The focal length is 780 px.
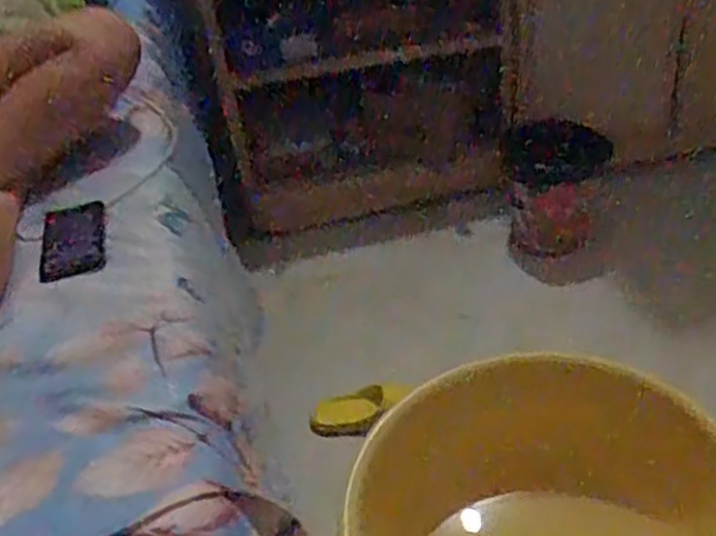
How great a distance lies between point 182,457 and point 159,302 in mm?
253

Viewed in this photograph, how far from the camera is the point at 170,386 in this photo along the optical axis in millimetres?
858

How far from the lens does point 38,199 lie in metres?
1.182

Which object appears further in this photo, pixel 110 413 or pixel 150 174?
pixel 150 174

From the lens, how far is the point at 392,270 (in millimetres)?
1520

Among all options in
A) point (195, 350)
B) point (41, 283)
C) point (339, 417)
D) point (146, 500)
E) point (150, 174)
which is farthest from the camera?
point (339, 417)

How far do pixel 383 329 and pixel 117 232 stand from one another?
0.629m

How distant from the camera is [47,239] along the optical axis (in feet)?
3.627

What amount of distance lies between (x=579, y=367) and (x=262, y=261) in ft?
2.761

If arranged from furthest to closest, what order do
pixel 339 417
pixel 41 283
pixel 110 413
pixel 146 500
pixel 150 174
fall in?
pixel 339 417
pixel 150 174
pixel 41 283
pixel 110 413
pixel 146 500

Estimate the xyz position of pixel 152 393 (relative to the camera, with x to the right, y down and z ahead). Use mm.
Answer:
(-209, 132, 850)

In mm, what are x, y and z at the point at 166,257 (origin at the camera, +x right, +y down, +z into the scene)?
(-250, -12, 1101)

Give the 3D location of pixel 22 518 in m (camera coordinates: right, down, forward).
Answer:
(-0.290, 0.222, 0.734)

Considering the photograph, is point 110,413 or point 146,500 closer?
point 146,500

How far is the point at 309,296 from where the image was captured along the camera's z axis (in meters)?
1.548

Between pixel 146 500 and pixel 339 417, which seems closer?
pixel 146 500

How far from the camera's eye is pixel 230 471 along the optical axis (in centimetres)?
79.8

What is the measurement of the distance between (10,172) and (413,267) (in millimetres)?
684

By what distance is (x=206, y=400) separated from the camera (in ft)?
2.799

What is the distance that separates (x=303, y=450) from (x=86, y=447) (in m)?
0.761

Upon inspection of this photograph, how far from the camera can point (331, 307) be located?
5.111ft

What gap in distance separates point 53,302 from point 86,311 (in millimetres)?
59

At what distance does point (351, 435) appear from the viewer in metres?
1.509
